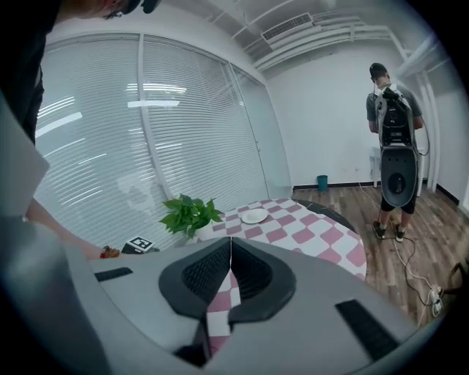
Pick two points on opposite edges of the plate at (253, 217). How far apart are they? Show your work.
True size ≈ 14.2 cm
Opposite edges: (242, 216), (267, 216)
Size in the image = 267 - 242 = 25 px
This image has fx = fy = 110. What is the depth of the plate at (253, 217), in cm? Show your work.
Depth = focal length * true size / size in the image = 110 * 14.2 / 25 = 62.5 cm
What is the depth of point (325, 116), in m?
1.415
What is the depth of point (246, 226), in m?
0.556
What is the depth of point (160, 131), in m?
0.536
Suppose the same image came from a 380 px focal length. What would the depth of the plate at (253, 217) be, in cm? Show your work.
Depth = focal length * true size / size in the image = 380 * 14.2 / 25 = 215.8 cm
